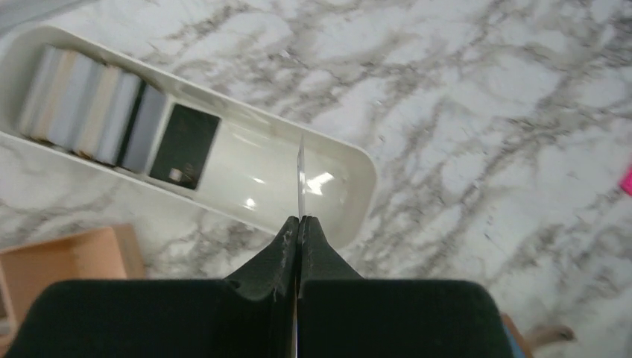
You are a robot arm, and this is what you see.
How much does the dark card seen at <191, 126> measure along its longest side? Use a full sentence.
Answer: Judging from the image, the dark card seen at <191, 126> is about 0.083 m long.
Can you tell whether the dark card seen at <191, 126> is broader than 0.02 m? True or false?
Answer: True.
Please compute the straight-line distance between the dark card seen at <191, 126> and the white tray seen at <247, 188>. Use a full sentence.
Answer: The dark card seen at <191, 126> and the white tray seen at <247, 188> sit about 0.090 m from each other.
